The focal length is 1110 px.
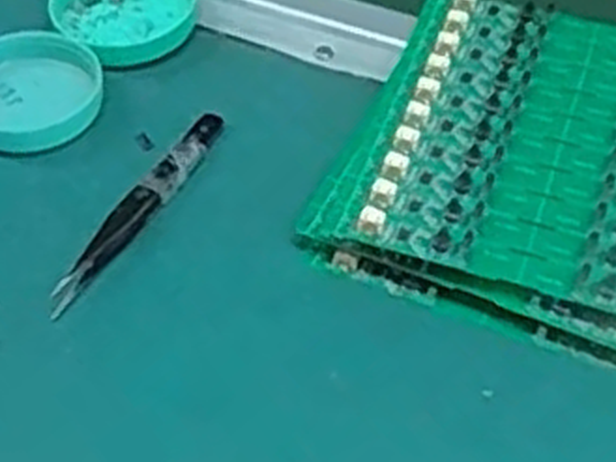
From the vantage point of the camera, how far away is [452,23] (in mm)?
464

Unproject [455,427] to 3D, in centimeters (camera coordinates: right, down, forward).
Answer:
(4.6, 6.4, 37.1)

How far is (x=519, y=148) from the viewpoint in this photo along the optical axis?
1.394 feet

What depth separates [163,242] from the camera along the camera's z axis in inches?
16.44

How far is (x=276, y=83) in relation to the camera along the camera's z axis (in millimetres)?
487

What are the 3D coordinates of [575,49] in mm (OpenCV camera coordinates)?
(104, -72, 460)

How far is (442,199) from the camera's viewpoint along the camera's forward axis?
41.1 cm

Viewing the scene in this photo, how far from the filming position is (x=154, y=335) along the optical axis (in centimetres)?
38.8

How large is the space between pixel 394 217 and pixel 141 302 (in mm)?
95

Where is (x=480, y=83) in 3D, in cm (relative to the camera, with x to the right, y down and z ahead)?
(6.5, -5.8, 44.6)

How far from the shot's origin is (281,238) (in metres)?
0.423

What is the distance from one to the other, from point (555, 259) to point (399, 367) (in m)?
0.064

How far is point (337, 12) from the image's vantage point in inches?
20.22

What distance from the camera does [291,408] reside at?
1.221 feet
